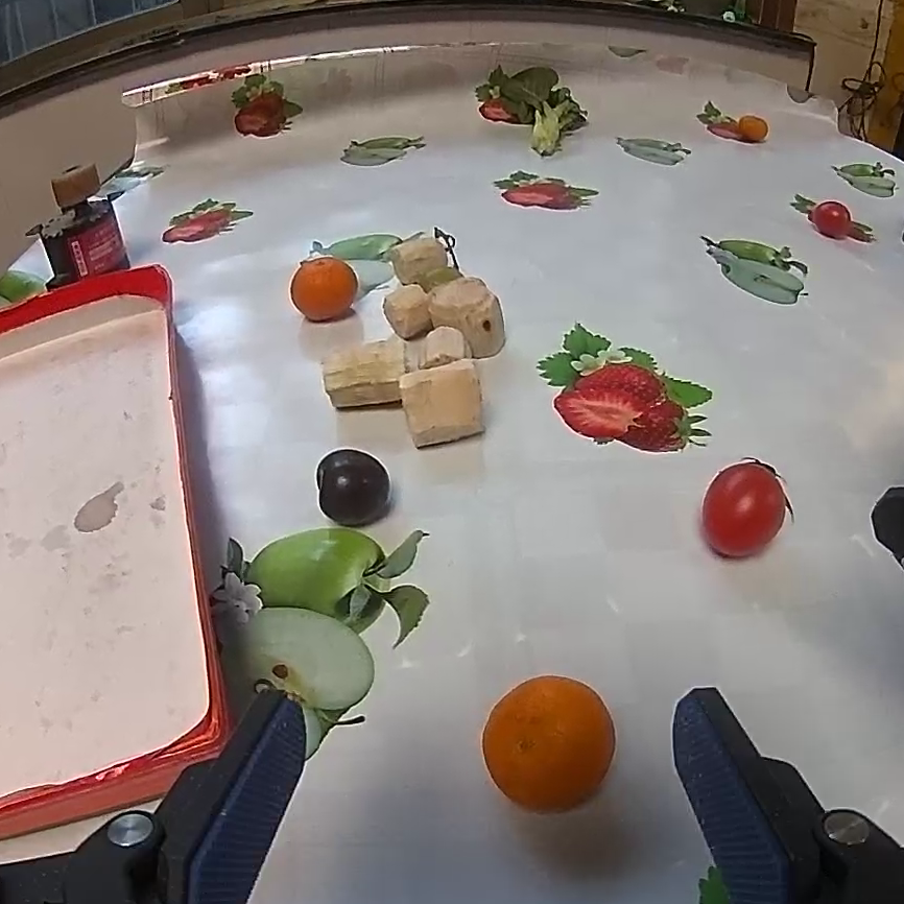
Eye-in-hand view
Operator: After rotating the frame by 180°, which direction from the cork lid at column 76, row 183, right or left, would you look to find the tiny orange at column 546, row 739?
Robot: left
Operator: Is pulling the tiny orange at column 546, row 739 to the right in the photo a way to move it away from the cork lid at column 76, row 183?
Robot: yes
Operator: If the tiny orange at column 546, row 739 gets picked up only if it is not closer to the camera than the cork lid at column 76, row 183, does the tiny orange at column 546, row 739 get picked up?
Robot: no
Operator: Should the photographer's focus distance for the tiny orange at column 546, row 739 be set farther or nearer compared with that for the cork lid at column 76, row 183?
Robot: nearer
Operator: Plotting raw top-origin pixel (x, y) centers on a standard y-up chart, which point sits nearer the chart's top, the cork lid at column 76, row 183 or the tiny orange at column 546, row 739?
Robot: the tiny orange
